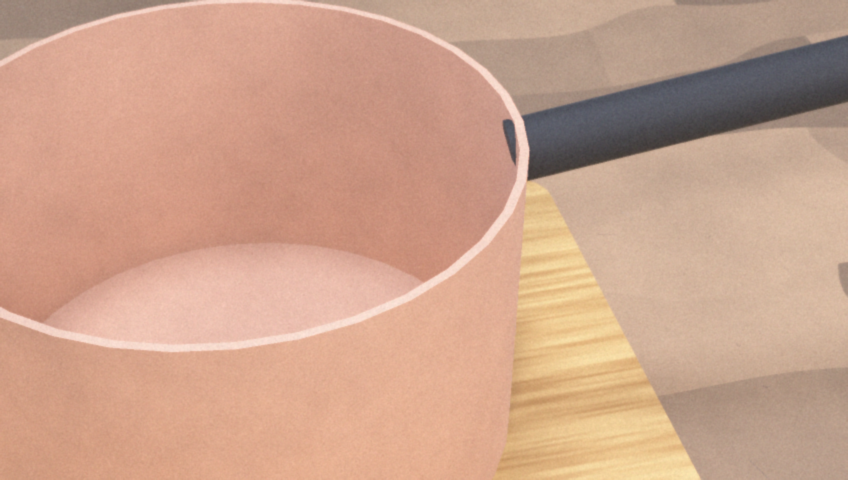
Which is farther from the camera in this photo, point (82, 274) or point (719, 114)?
point (82, 274)

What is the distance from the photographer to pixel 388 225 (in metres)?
0.616

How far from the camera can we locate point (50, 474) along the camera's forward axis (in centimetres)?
46.7

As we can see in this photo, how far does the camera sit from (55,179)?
58.0 cm

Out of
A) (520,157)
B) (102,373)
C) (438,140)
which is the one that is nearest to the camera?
(102,373)

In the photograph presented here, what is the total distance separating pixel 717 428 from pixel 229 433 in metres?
0.201

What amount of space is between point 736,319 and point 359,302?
0.149 meters

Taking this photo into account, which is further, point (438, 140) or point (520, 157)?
point (438, 140)

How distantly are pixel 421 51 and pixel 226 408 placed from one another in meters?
0.179

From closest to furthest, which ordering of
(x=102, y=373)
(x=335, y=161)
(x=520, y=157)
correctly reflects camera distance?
(x=102, y=373)
(x=520, y=157)
(x=335, y=161)

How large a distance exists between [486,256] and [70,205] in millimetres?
205

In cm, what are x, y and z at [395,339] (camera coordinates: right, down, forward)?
(-0.8, 2.9, 44.1)

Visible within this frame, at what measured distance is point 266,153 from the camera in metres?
0.614

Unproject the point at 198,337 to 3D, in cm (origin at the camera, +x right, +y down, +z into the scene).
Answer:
(-8.7, 3.8, 59.2)

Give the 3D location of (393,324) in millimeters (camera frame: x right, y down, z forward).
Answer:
(-9, 24, 437)

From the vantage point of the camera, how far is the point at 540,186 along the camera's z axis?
26.69 inches

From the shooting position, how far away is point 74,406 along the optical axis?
1.444ft

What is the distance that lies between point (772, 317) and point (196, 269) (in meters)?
0.232

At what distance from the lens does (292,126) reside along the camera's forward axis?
23.82 inches

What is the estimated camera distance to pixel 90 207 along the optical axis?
1.963 feet

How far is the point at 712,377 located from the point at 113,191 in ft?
0.795

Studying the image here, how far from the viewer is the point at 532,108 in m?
0.730

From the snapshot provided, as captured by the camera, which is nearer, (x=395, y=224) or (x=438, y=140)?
(x=438, y=140)
